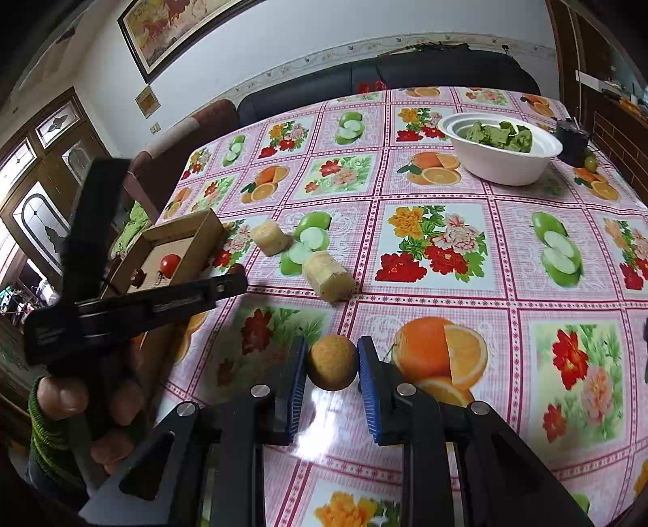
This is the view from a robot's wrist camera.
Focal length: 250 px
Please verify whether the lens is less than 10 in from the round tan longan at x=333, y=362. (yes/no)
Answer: yes
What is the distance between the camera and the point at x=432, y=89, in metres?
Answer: 0.331 m
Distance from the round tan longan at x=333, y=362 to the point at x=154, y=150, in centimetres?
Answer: 152.4 cm
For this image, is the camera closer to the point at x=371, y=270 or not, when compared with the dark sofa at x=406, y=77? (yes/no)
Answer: yes
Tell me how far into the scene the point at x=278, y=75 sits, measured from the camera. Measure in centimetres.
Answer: 124.5 cm
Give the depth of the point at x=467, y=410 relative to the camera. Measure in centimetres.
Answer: 6.4 cm
